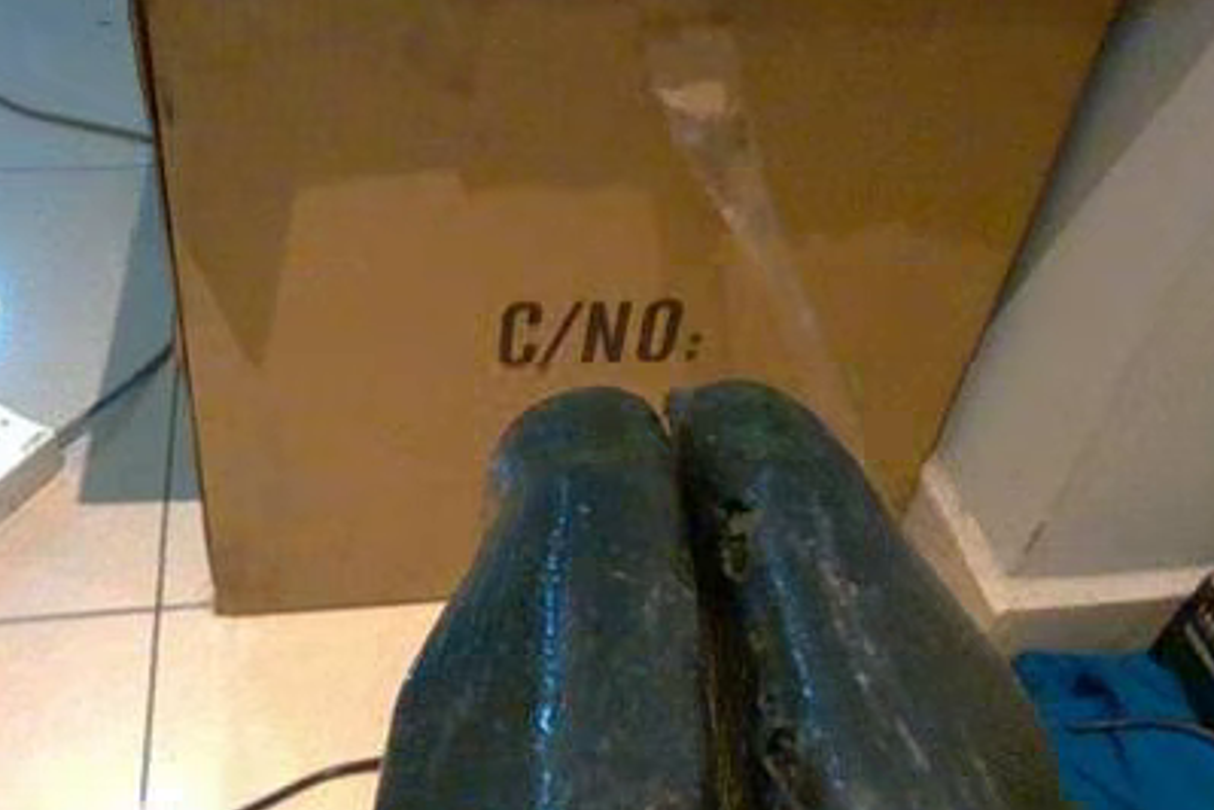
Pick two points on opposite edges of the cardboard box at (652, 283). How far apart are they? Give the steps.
Physical size ≈ 50.4 cm
Edge pixels: (174, 256), (991, 303)
Size in the image = √((991 - 174)² + (303 - 256)²) = 818 px
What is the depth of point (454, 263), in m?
0.684
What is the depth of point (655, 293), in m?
0.725
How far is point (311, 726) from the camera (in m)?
0.795
